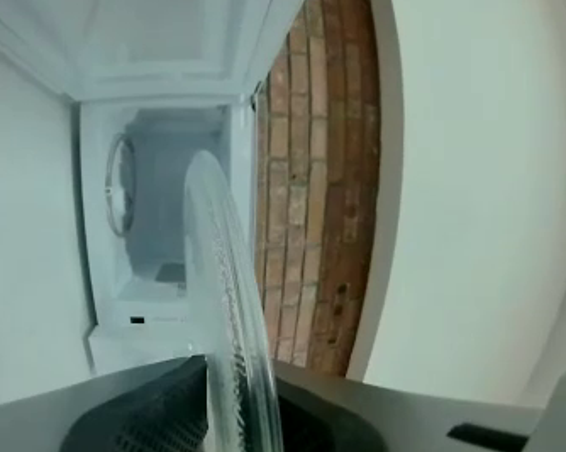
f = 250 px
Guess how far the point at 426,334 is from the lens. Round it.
85 centimetres
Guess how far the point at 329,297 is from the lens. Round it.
84 centimetres
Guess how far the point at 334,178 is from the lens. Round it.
77 centimetres
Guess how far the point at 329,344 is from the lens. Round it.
88 centimetres
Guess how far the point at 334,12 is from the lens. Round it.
70 centimetres
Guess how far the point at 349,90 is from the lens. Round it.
75 centimetres
